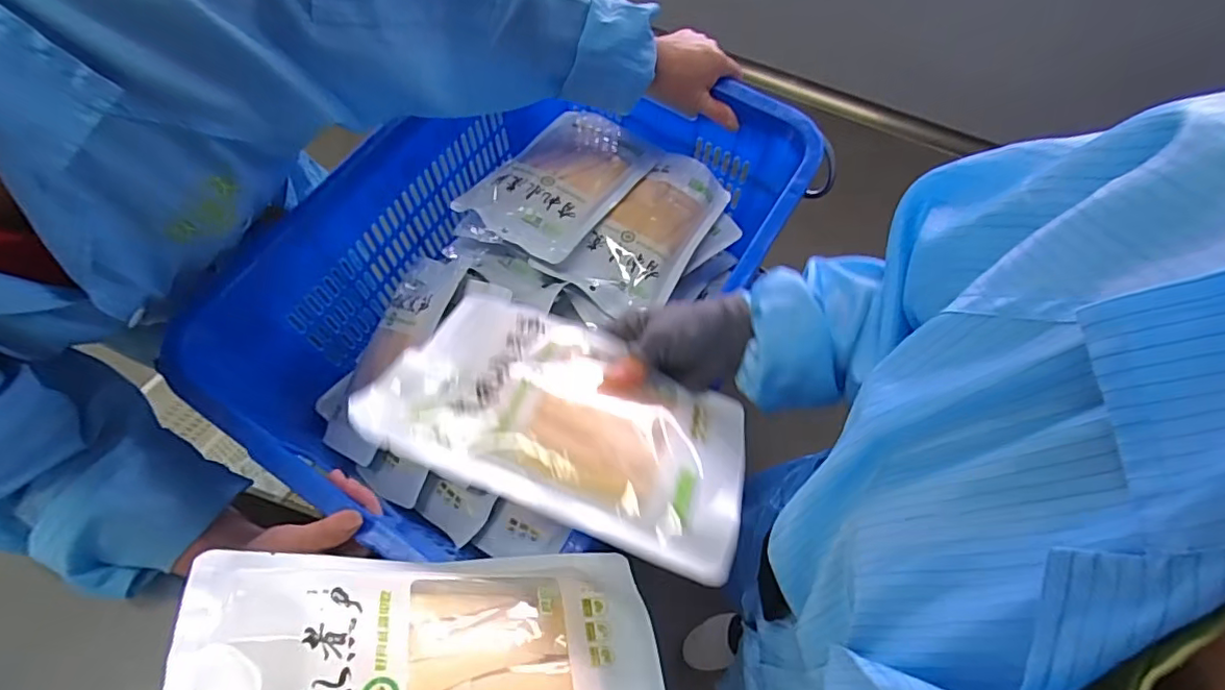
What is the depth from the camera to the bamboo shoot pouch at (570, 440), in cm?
41.0
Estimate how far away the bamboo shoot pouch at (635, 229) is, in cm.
71.8
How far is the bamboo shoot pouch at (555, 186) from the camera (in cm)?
73.6
